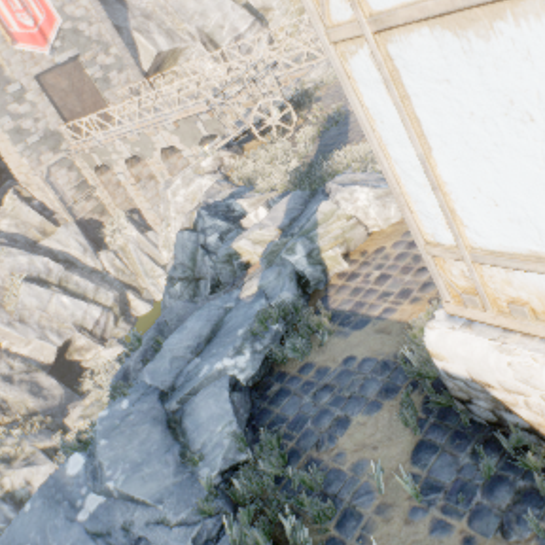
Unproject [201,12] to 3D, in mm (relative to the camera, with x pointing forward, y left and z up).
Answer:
(37204, 4486, 16735)

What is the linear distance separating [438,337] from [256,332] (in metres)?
3.00

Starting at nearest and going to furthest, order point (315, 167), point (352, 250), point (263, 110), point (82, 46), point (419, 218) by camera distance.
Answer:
point (419, 218), point (352, 250), point (315, 167), point (263, 110), point (82, 46)

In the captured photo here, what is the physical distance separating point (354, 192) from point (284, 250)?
4.55ft

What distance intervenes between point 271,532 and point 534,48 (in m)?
4.45

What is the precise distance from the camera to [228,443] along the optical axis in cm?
641

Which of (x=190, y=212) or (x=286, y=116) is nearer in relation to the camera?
(x=190, y=212)

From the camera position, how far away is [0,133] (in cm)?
3073

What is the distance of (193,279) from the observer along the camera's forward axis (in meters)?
12.2

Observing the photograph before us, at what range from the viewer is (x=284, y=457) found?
19.9 feet

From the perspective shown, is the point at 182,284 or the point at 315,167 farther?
the point at 182,284

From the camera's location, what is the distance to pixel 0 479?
76.5 feet

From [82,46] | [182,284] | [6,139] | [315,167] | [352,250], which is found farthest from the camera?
[82,46]

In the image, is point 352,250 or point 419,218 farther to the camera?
point 352,250

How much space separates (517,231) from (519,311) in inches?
28.3

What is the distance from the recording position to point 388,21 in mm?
3354

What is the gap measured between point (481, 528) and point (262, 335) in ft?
11.6

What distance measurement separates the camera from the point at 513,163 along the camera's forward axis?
3.43m

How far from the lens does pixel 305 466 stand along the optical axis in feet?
19.5

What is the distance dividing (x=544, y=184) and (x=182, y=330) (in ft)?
20.2

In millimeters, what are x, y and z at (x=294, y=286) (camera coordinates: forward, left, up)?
(8257, -322, -142)

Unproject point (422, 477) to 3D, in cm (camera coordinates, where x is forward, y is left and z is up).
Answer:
(516, -125, -164)

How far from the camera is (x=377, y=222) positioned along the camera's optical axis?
8836 millimetres
